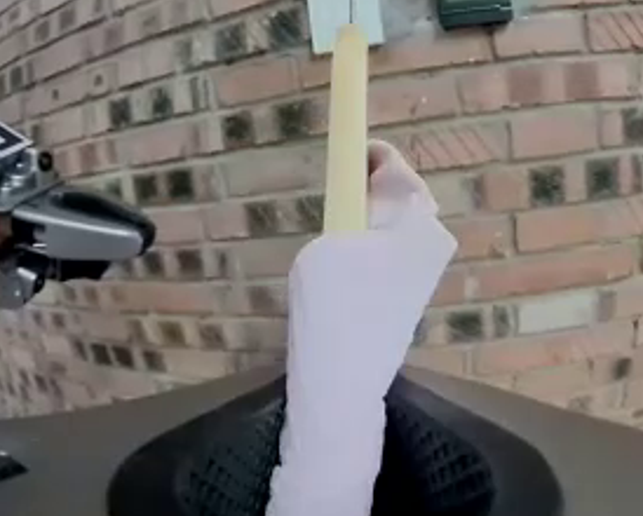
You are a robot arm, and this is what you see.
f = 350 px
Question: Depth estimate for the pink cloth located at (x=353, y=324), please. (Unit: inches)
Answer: about 3.5 inches

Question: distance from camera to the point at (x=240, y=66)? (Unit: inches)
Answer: about 16.8 inches

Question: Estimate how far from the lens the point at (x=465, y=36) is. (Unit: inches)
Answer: about 13.8 inches

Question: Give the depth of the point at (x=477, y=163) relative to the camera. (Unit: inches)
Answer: about 15.7 inches

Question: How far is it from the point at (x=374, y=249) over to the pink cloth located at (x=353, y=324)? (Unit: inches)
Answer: about 0.8 inches

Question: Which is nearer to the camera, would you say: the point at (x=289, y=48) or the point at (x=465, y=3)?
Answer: the point at (x=465, y=3)

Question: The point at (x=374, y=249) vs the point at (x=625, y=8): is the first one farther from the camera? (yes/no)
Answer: no

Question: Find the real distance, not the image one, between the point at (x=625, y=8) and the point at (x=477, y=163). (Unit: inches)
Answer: about 11.6 inches

